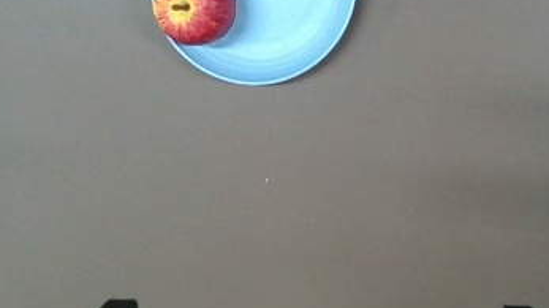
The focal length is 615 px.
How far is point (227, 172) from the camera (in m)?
0.631
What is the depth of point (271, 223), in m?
0.638
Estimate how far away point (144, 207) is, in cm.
64.0
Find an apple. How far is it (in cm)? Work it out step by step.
Position in the image: (193, 7)
Edge pixels: (154, 6), (236, 6)
Size in the image = 236 - 154 = 82 px
True size ≈ 7.4 cm
Distance from the camera = focal length × true size / size in the image = 615 × 7.4 / 82 = 55.5 cm
